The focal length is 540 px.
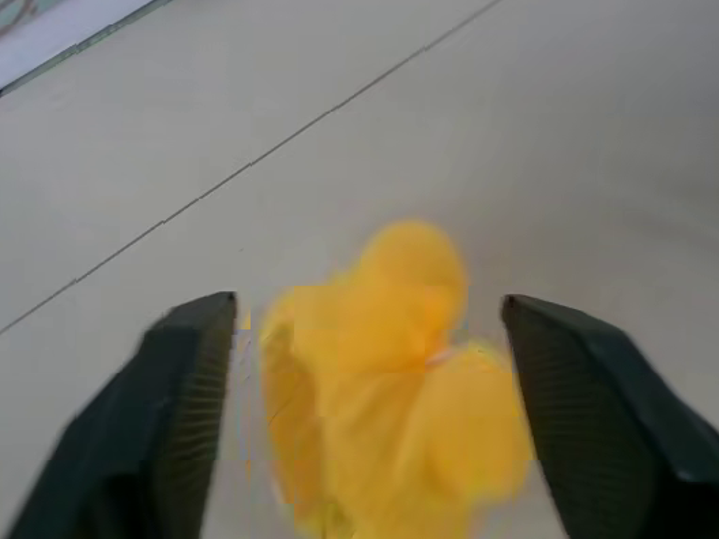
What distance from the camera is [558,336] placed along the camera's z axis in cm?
8.3

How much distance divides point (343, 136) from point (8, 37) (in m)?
0.31

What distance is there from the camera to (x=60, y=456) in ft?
0.20

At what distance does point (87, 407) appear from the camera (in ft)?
0.22

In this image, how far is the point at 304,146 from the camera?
26.7 cm

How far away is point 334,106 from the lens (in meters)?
0.27

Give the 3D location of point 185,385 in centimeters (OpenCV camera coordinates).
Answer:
(-2.2, 1.5, 6.8)

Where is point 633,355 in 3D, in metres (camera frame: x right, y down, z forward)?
(0.037, 0.012, 0.073)

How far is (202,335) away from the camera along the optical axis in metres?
0.07

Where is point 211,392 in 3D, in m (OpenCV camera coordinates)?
(-0.022, 0.018, 0.079)

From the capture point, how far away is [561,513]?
84 millimetres

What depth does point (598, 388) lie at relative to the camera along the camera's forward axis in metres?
0.07

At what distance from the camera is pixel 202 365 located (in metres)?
0.07

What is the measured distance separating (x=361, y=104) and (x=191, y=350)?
21.7cm

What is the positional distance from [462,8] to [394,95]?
0.06 m
